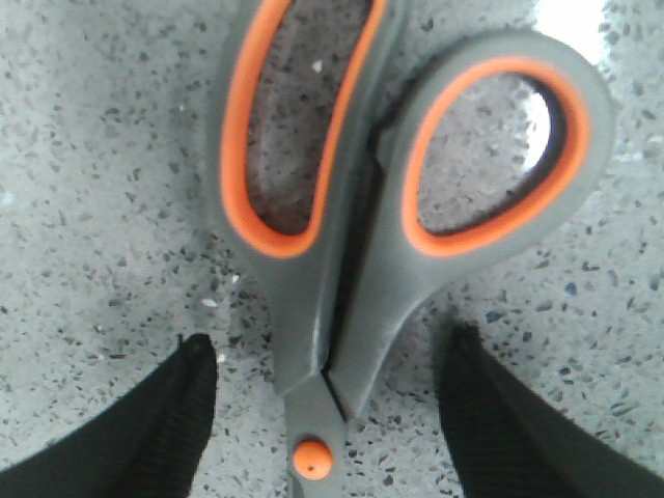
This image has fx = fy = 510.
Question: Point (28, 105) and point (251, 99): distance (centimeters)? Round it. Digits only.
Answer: 6

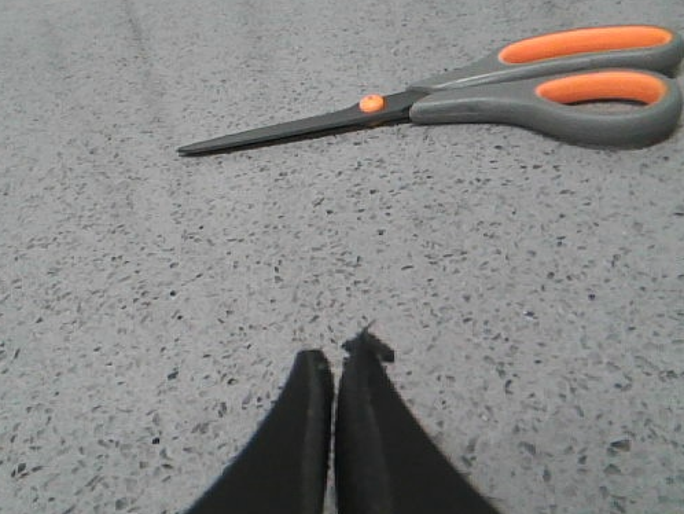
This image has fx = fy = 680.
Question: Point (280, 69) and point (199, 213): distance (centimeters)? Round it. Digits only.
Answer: 12

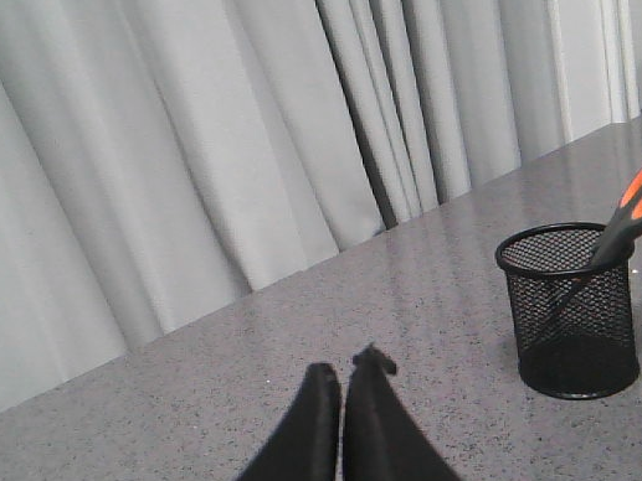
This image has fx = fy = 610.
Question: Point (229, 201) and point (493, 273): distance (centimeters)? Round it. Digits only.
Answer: 31

